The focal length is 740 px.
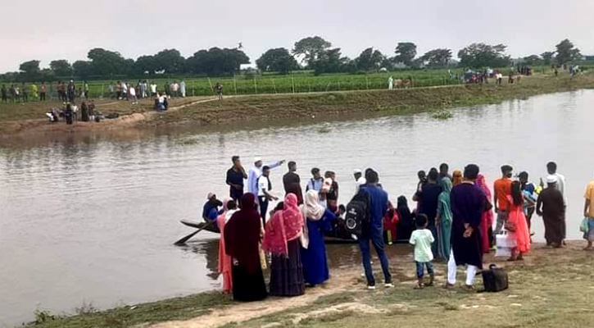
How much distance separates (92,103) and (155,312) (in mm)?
38190

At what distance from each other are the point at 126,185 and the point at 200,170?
3.34 metres

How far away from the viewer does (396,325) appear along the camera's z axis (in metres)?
8.20

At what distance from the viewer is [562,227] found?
43.6 feet

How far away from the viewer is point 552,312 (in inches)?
324

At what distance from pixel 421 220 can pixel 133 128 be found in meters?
36.0

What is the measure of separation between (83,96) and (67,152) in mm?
19184

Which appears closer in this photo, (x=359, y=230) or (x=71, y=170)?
(x=359, y=230)

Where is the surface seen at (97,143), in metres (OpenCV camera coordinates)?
(-10.28, -1.08, 38.34)

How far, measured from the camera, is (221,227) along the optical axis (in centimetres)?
1119

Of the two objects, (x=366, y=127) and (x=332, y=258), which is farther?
(x=366, y=127)

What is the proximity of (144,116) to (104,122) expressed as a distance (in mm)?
3331

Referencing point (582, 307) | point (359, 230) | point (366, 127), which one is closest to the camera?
point (582, 307)

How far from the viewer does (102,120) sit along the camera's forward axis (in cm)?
4475

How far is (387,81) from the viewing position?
64125mm

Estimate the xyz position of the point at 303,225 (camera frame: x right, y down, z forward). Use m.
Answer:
(0.10, 0.92, 11.15)

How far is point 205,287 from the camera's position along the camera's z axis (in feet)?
41.2

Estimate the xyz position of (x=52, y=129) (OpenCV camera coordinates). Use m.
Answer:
(-14.22, -1.97, 43.09)

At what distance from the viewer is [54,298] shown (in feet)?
40.9

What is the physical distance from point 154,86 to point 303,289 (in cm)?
4458

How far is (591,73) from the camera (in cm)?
7950

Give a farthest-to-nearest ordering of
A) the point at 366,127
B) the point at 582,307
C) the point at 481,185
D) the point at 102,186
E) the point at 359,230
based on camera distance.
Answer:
the point at 366,127 > the point at 102,186 > the point at 481,185 > the point at 359,230 > the point at 582,307
